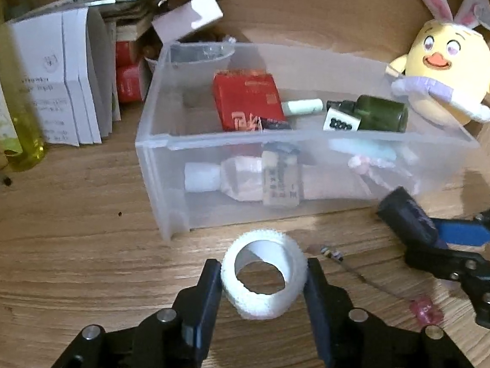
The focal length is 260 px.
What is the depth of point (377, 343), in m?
0.061
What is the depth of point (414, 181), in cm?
19.0
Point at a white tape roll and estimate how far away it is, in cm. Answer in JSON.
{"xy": [262, 245], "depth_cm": 12.0}
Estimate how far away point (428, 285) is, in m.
0.158
